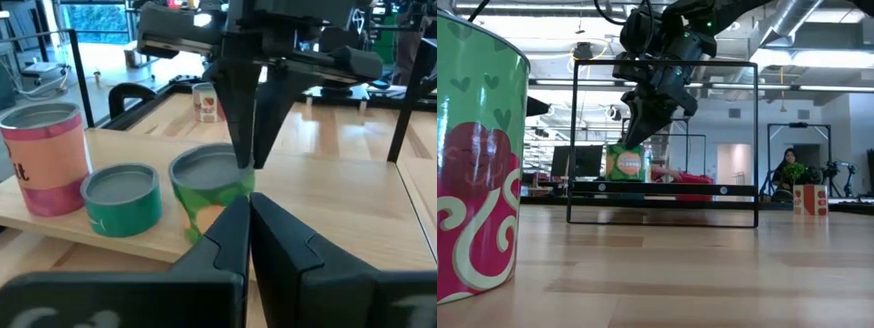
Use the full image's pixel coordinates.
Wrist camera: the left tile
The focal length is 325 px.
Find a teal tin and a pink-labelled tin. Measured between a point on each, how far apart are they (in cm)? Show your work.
Teal tin: at (125, 200), depth ≈ 25.0 cm
Pink-labelled tin: at (45, 158), depth ≈ 26.3 cm
Offset in the image plane ≈ 7.6 cm
Depth offset = 26.3 - 25.0 = 1.3 cm
Distance = sqrt(offset in the image plane^2 + depth offset^2) = sqrt(7.6^2 + 1.3^2) = 7.7 cm
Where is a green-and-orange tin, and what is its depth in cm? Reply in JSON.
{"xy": [208, 190], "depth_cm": 21.8}
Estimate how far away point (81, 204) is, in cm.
29.5
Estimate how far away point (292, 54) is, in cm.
21.9
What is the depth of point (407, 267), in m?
0.217
